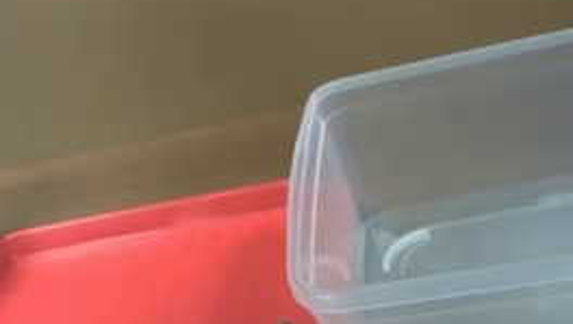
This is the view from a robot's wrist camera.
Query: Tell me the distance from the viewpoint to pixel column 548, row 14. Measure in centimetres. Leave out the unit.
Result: 57.7
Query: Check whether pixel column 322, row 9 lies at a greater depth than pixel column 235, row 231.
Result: Yep.
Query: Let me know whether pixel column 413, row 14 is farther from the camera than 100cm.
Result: Nope.
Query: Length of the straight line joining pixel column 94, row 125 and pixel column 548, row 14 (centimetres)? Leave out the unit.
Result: 41.6
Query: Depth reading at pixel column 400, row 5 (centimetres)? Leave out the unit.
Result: 58.3
